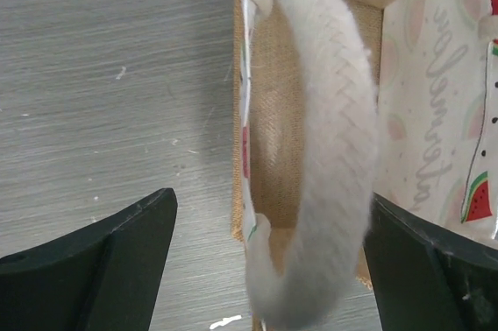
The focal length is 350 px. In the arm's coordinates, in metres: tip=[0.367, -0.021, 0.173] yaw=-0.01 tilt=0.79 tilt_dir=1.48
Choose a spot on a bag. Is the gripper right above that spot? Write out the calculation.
Bag: pixel (437, 6)
Going straight down, the gripper lands at: (253, 159)
Error right in the picture ≈ 0.116 m
Error up in the picture ≈ 0.106 m
Picture right, in the arm's axes = (cos(yaw), sin(yaw)) = (cos(-0.01), sin(-0.01)) = (1.000, -0.010)
Picture up, in the arm's axes = (-sin(yaw), cos(yaw)) = (0.010, 1.000)
Move = error right × picture right + error up × picture up = 0.116 × (1.000, -0.010) + 0.106 × (0.010, 1.000) = (0.117, 0.105) m
Target = tip + move = (0.367, -0.021) + (0.117, 0.105) = (0.484, 0.084) m
Distance to move = √(0.117² + 0.105²) = 0.157 m
Lined up (within 0.02 m)? 0.157 ≥ 0.02, so no
